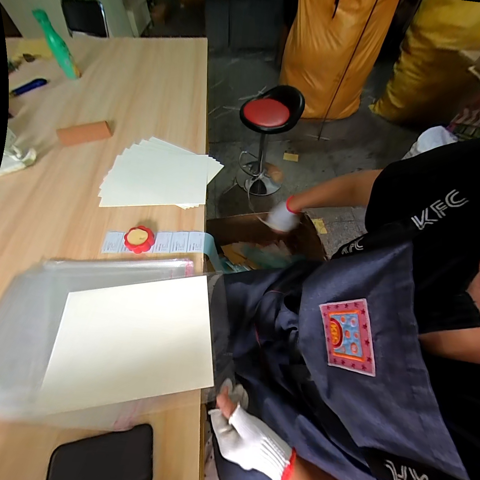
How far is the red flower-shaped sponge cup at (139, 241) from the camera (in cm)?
51.1
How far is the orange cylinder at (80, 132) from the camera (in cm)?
69.7
